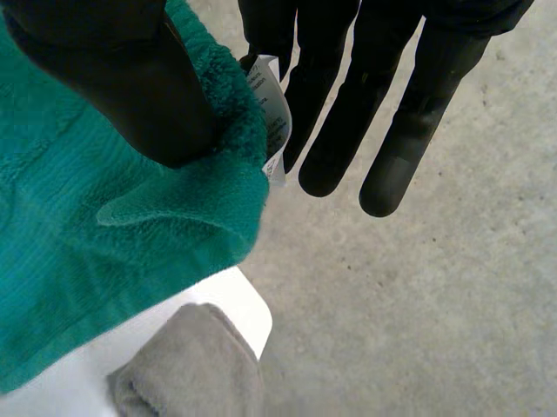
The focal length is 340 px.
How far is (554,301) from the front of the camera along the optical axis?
65.9 cm

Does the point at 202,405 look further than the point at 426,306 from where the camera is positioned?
No

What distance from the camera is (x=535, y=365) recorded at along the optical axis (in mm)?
697

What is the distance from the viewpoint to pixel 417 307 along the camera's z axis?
72.2 centimetres

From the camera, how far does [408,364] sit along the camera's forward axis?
0.757m

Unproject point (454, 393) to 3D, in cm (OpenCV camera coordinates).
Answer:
(39.6, 41.7, 74.9)

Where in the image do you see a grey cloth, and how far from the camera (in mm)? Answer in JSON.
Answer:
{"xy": [191, 365], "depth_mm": 414}

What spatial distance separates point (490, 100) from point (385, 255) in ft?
1.140

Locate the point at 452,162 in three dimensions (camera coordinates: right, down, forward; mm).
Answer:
(332, -81, 642)

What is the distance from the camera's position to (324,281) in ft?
2.473

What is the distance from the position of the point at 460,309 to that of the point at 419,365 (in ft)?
0.527

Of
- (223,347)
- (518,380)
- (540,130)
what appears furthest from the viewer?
(518,380)

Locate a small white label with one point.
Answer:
(274, 122)

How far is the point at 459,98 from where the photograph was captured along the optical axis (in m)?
0.614

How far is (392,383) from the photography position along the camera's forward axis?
0.777 metres

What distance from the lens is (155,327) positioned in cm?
48.9

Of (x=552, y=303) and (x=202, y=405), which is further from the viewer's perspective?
(x=552, y=303)

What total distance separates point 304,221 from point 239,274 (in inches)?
7.55

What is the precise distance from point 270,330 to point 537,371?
55.6cm
